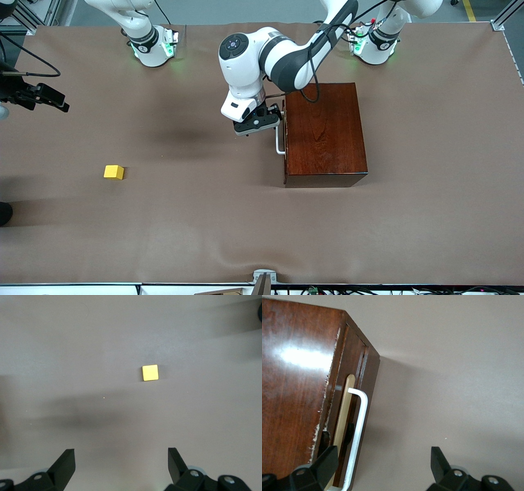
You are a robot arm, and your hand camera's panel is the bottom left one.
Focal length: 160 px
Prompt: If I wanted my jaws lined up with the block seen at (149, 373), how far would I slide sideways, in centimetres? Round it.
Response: Probably 7 centimetres right.

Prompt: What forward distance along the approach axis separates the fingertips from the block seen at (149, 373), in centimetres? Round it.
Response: Estimated 38 centimetres.

